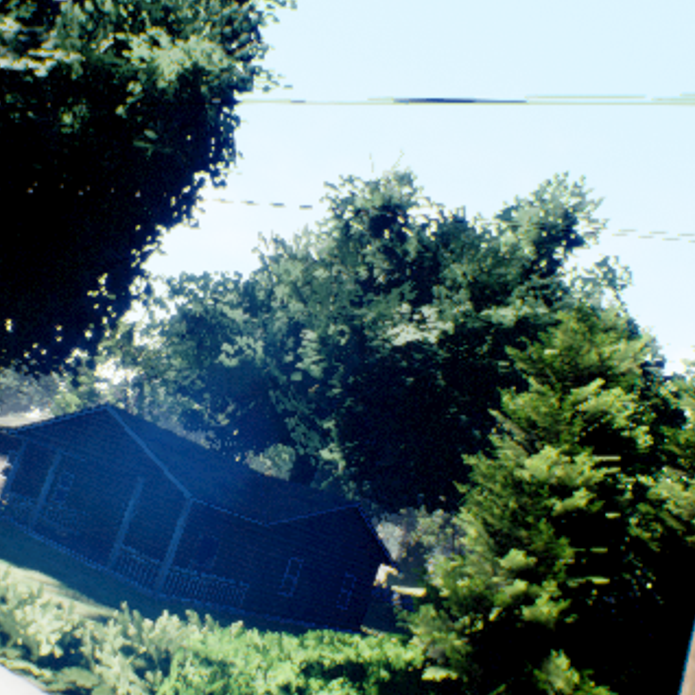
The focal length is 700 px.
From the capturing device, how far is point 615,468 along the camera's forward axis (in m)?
23.6

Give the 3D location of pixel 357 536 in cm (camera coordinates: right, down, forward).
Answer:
(22, 893, 3282)

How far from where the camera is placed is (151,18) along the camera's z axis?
20.7 meters

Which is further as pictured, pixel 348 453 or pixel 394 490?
pixel 394 490

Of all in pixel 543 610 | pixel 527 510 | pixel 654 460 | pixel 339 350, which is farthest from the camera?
pixel 654 460

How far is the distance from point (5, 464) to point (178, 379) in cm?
1439

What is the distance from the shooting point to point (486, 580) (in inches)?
752

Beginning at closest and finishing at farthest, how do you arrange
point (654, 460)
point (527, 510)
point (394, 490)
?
point (527, 510), point (394, 490), point (654, 460)

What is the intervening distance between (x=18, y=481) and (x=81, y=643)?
27.5m

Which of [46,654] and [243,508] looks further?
[243,508]

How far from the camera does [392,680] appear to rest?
668 inches

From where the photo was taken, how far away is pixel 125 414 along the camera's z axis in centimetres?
2588

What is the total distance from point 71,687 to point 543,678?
11652 mm

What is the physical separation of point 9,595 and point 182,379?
37.4 m

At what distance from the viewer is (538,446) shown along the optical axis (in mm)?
20192

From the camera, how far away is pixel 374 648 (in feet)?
49.5

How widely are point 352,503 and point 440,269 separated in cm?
1907

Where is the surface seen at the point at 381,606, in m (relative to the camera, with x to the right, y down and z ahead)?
(2.16, 19.66, 53.00)

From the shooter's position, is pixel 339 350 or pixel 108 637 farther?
pixel 339 350

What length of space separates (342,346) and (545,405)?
15.6 metres

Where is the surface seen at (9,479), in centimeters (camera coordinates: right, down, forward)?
(-1441, 570, 2742)

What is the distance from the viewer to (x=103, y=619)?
1615cm

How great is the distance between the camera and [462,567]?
61.3 feet
